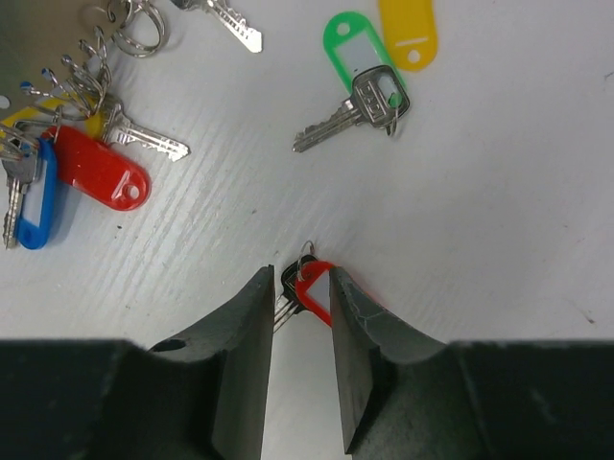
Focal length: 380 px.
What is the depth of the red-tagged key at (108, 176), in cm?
15.7
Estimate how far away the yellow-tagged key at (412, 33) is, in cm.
16.0
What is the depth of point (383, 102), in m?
0.158
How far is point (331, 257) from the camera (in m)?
0.165
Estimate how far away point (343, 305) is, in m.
0.103
